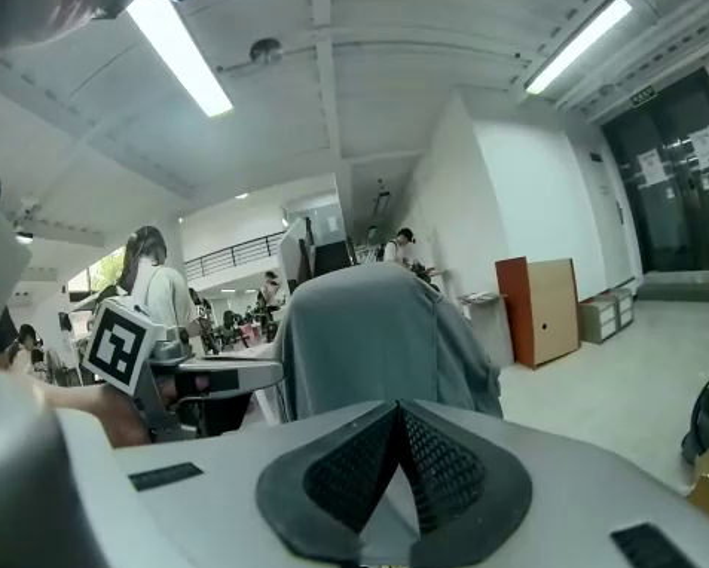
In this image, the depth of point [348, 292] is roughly 55.8 cm.
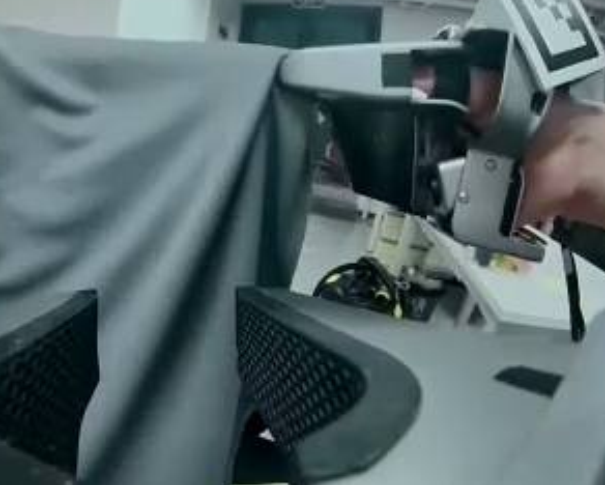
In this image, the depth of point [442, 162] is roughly 18.8 cm.
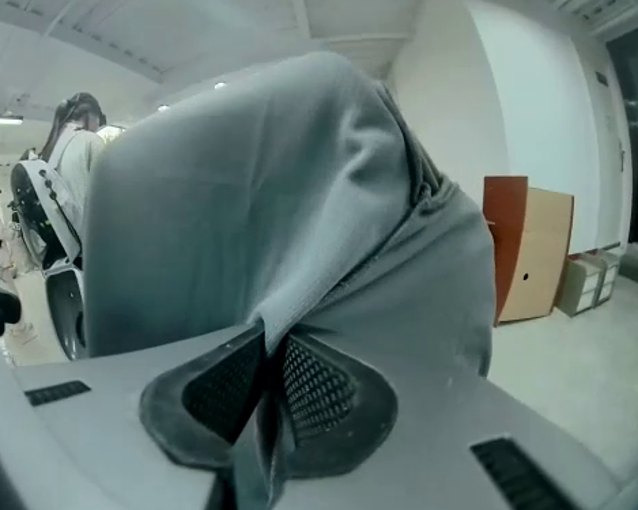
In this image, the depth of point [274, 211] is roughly 12.0 cm.
